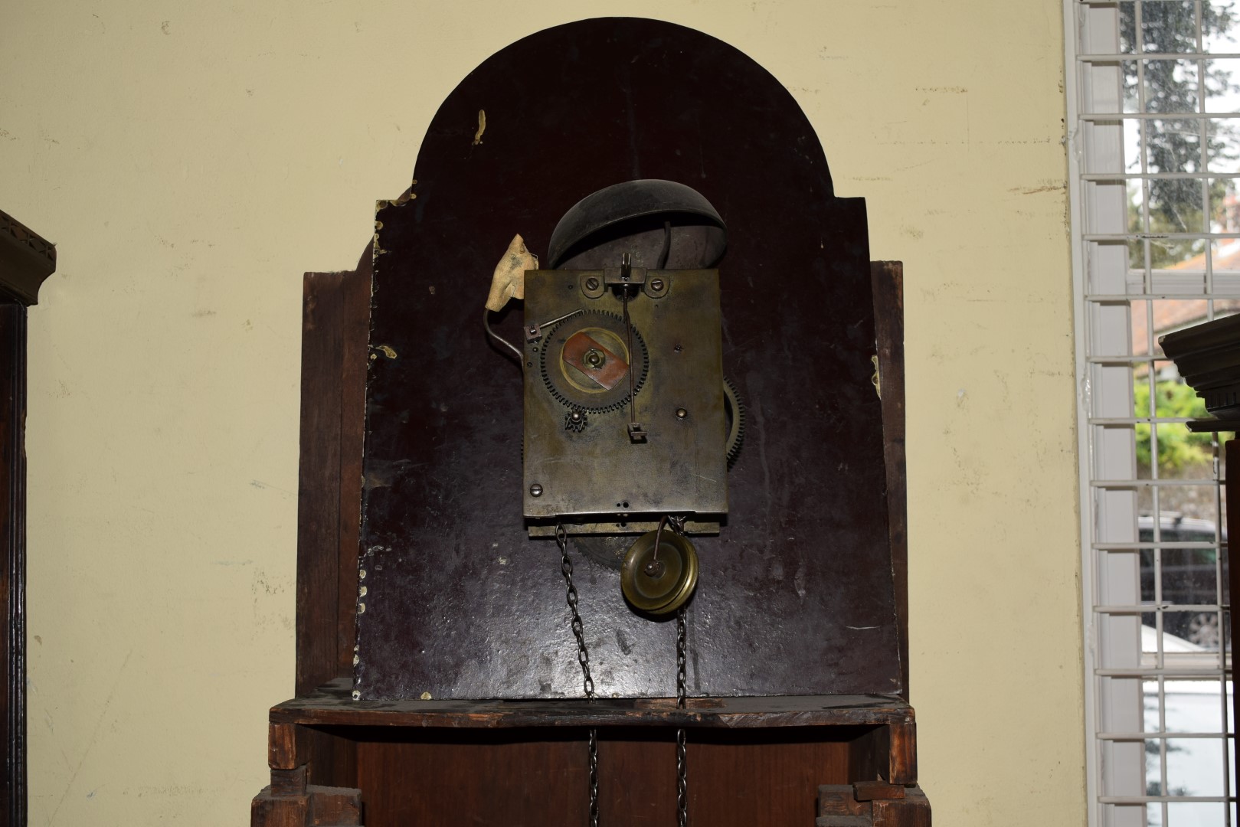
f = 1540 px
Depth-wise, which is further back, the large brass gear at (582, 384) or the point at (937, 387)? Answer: point at (937, 387)
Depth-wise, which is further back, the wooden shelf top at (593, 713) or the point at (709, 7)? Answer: point at (709, 7)
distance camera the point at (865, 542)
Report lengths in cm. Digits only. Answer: 99.4
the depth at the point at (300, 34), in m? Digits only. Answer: 1.175
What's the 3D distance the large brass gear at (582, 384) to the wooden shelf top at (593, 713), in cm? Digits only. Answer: 19.8
